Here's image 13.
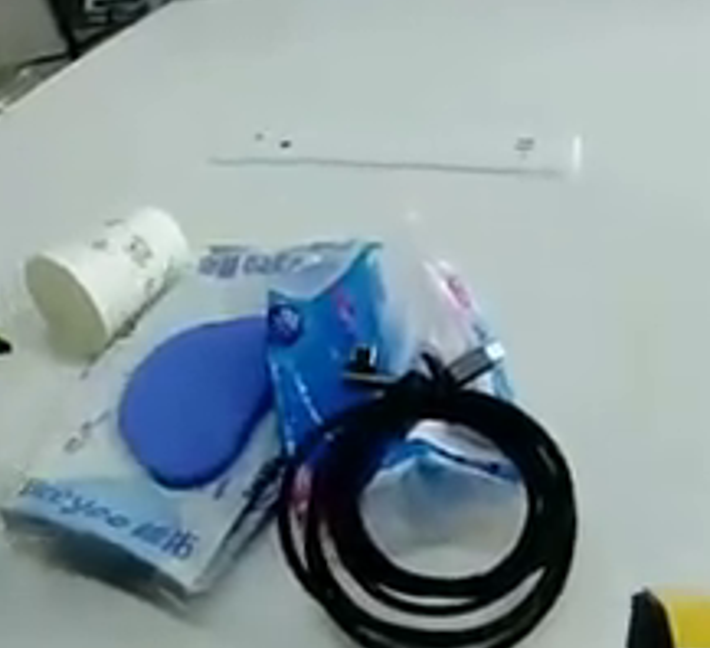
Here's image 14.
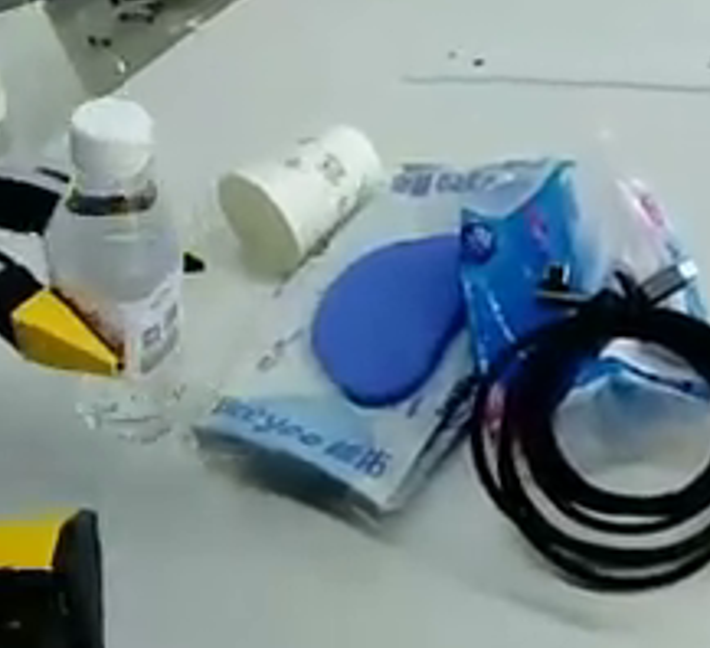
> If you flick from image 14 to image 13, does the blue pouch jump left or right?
left
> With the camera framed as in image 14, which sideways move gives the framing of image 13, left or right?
right
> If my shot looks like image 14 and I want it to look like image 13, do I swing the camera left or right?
right
